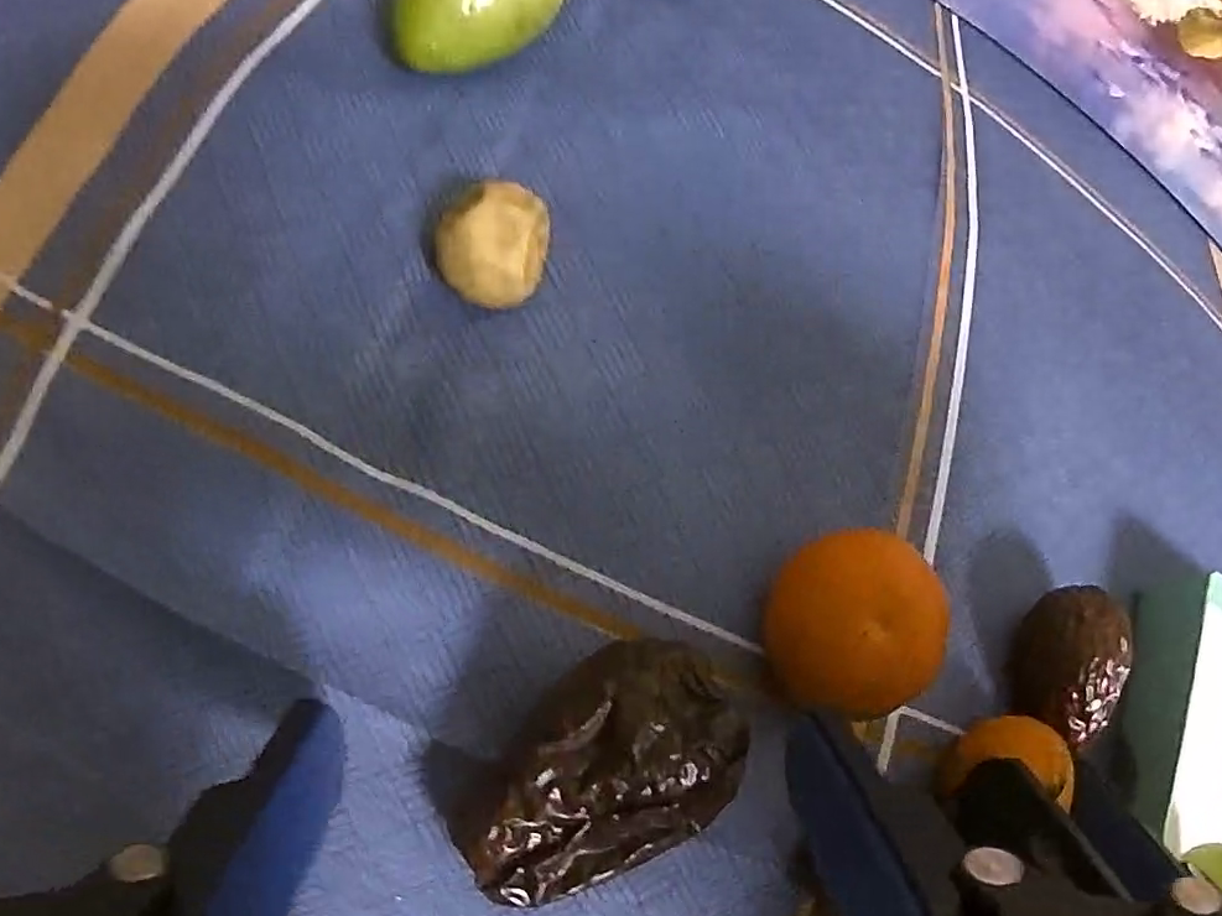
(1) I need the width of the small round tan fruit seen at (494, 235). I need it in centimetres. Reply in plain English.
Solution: Maybe 2.2 centimeters.
